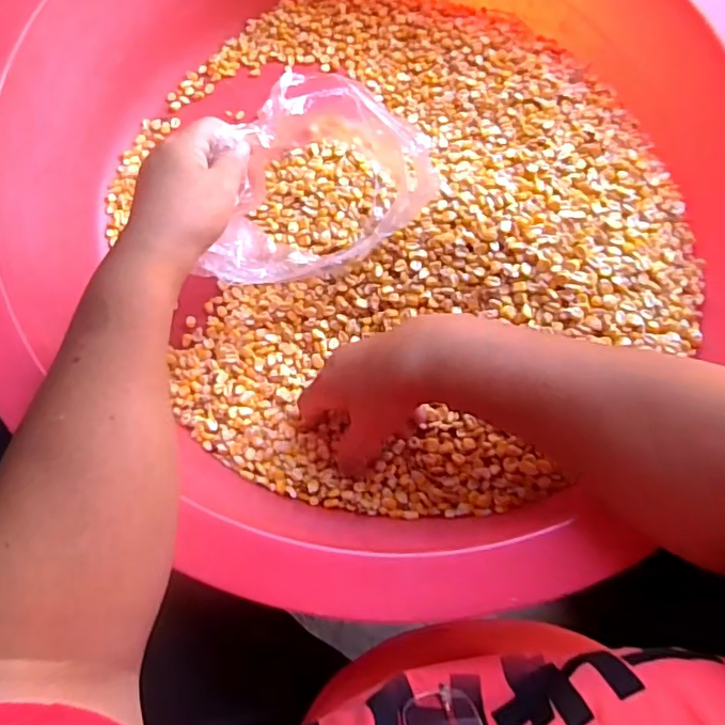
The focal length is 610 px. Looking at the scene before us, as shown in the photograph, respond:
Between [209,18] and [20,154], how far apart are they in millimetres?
239

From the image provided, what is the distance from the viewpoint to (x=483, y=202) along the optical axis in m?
0.484

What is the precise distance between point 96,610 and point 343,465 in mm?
206

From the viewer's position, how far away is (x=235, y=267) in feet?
1.424

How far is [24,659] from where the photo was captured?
0.256 metres

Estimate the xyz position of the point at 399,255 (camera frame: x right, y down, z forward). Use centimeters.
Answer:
(2.9, -9.2, 49.8)

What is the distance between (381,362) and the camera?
391mm

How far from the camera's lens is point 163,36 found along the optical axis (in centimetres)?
51.8

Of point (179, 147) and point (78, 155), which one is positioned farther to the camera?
point (78, 155)

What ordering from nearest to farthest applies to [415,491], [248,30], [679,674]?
[679,674], [415,491], [248,30]

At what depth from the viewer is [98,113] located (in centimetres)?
49.2

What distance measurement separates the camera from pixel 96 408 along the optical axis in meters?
0.300

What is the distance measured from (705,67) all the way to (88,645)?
55.8 cm

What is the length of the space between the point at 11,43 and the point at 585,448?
0.471 m

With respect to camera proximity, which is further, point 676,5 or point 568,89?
point 568,89

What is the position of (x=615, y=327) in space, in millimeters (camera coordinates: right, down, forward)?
(174, -29, 441)

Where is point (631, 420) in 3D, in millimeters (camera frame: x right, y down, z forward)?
(140, 26, 341)

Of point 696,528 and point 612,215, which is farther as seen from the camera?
point 612,215

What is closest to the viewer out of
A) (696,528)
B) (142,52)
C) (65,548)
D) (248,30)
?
(65,548)

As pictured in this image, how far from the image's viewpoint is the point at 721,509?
334 mm

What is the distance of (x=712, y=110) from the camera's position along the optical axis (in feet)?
1.555

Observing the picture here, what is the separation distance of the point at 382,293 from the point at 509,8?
0.317 meters

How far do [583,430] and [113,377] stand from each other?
0.256 meters
